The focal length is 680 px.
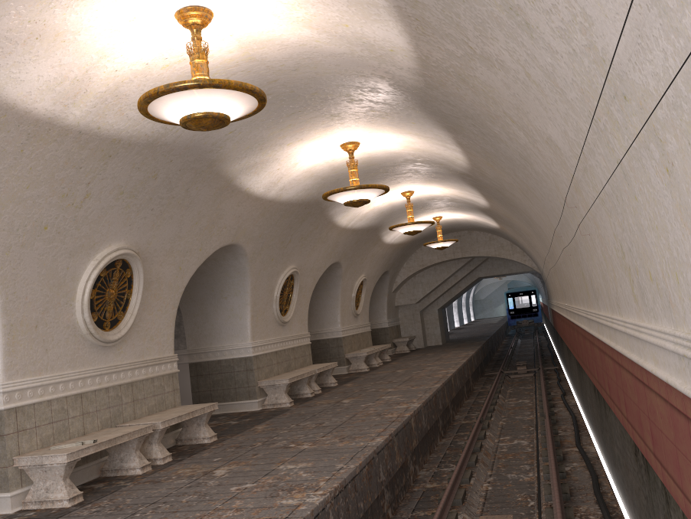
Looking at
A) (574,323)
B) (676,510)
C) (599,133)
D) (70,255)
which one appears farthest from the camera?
(574,323)

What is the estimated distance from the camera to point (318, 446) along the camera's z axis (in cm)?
795

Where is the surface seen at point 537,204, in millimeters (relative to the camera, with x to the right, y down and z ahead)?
(2359, -681, 8317)

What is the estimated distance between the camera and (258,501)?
226 inches

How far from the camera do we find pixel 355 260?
59.6 ft

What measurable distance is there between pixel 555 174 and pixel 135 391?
19.5ft

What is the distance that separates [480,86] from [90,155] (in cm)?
391

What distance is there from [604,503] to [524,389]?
11.9 metres

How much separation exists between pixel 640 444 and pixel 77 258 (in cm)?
585

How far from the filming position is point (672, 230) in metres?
2.48

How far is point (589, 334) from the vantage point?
778 centimetres

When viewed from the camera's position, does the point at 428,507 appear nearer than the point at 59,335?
No

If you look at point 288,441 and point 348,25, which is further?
point 288,441

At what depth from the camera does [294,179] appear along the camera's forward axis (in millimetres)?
10886

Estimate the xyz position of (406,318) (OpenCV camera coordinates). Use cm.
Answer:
(234, 227, 2592)

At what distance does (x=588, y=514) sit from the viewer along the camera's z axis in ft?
24.7

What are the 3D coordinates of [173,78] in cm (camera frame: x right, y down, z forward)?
(-164, -172, 647)

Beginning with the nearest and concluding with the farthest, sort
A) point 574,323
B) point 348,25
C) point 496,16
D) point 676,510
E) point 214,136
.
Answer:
point 496,16, point 676,510, point 348,25, point 214,136, point 574,323

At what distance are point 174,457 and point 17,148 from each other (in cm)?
428

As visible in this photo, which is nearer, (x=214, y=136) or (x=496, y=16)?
(x=496, y=16)

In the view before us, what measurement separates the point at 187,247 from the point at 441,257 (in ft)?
50.8

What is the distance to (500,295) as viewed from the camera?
60489mm

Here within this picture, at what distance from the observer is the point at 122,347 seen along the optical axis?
851cm
